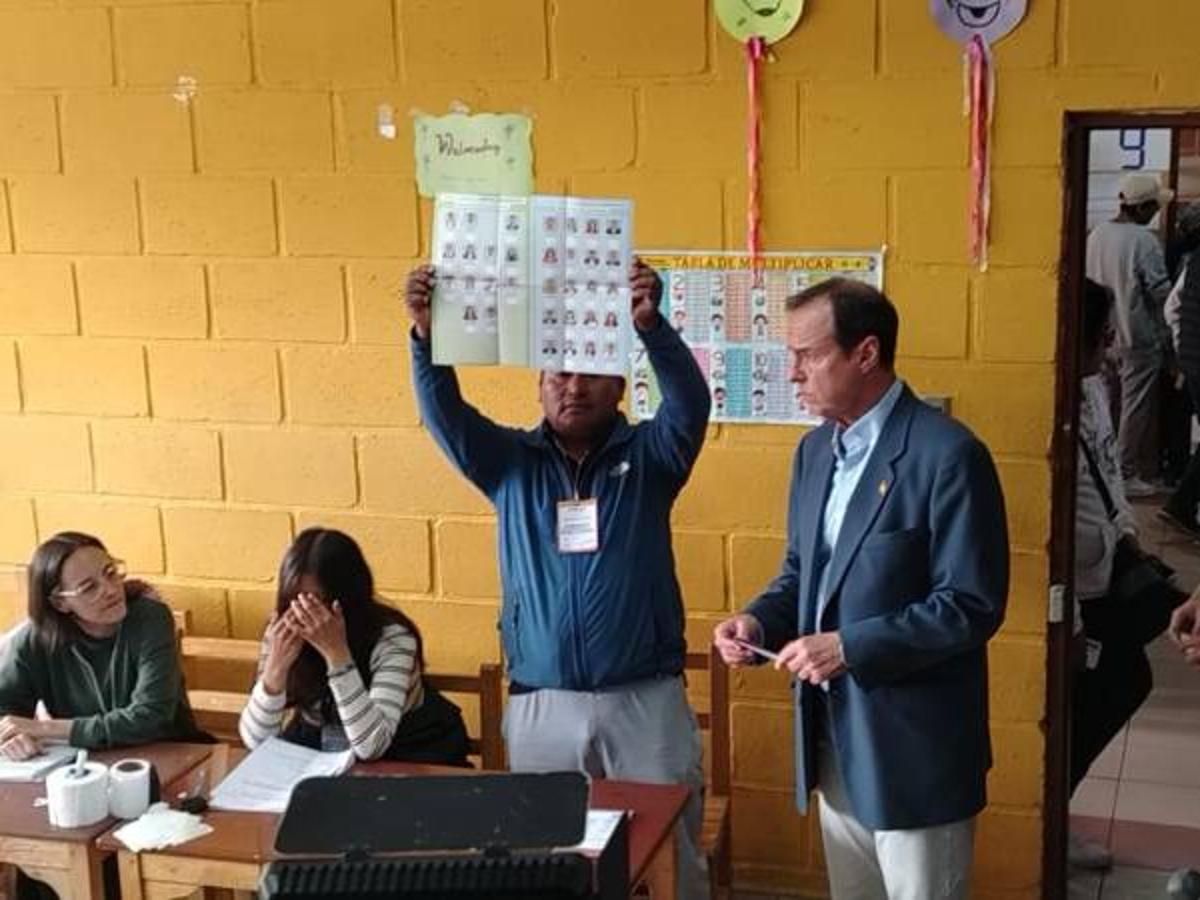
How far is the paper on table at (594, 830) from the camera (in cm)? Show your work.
Edges: (560, 850), (627, 813)
Real size ≈ 11.6 cm
Apparent size = √((627 − 560)² + (850 − 813)²) = 77 px
Focal length ≈ 1390 px
Distance = focal length × real size / apparent size = 1390 × 11.6 / 77 = 209.4 cm
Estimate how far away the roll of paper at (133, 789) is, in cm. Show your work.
Edges: (130, 758), (130, 820)
Real size ≈ 10.0 cm
Apparent size = 820 − 758 = 62 px
Distance = focal length × real size / apparent size = 1390 × 10.0 / 62 = 224.2 cm
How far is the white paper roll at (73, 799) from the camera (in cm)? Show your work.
Edges: (79, 762), (79, 829)
Real size ≈ 10.8 cm
Apparent size = 829 − 762 = 67 px
Distance = focal length × real size / apparent size = 1390 × 10.8 / 67 = 224.1 cm
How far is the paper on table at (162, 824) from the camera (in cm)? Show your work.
Edges: (113, 838), (202, 816)
Real size ≈ 14.3 cm
Apparent size = √((202 − 113)² + (838 − 816)²) = 92 px
Distance = focal length × real size / apparent size = 1390 × 14.3 / 92 = 216.1 cm
